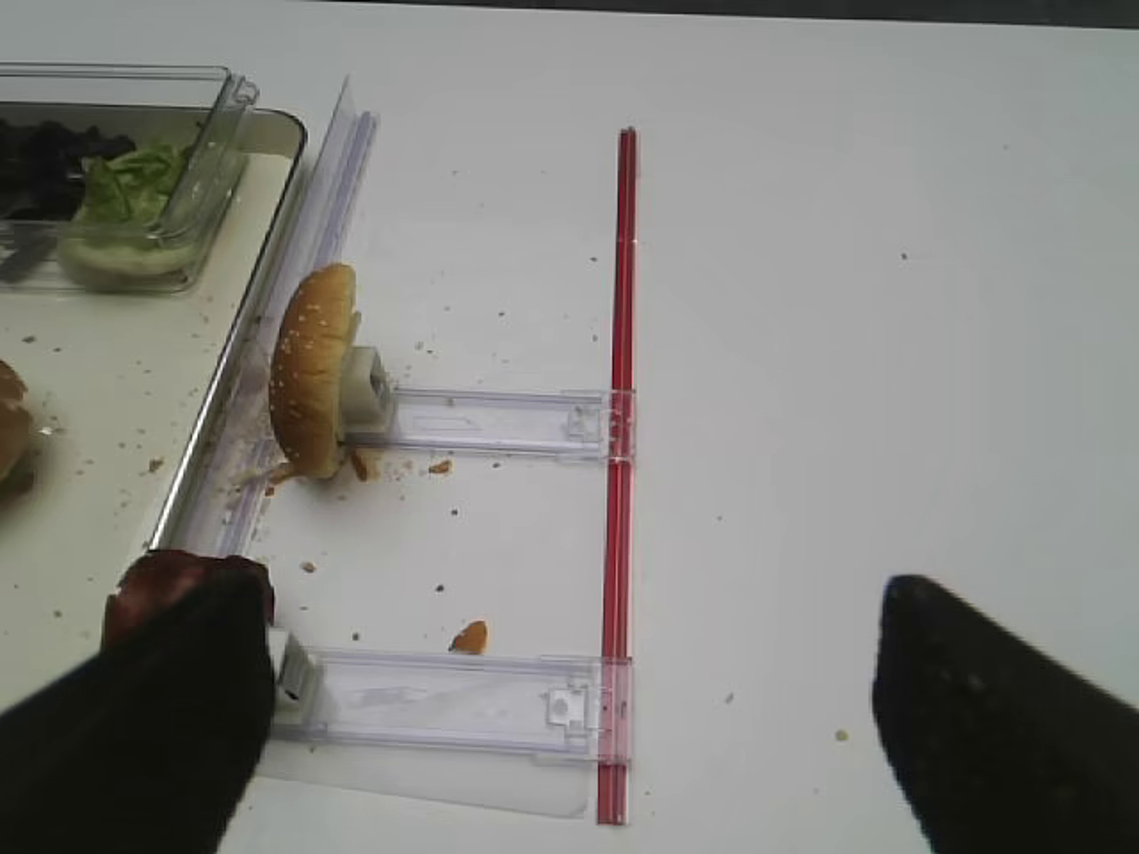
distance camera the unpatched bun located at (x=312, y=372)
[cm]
roughly 33.7 cm
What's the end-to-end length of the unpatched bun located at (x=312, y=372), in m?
roughly 0.086 m
